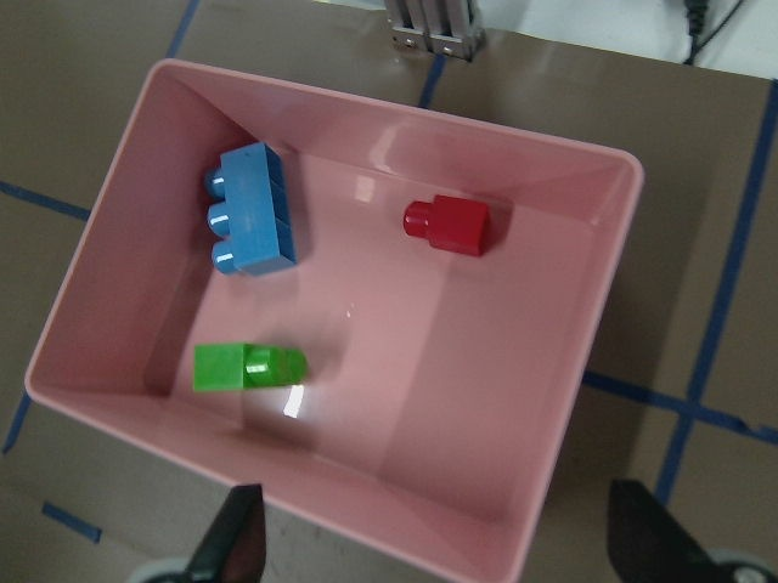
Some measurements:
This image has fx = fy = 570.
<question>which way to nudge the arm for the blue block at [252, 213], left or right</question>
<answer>left</answer>
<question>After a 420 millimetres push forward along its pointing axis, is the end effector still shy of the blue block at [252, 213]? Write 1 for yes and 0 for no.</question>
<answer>0</answer>
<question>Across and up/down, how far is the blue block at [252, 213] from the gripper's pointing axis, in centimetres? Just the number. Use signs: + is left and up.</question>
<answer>11.8, 8.7</answer>
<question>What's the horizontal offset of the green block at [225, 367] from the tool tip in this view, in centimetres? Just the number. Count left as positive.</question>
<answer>12.6</answer>
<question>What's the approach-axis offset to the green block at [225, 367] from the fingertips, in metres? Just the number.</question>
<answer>0.224</answer>
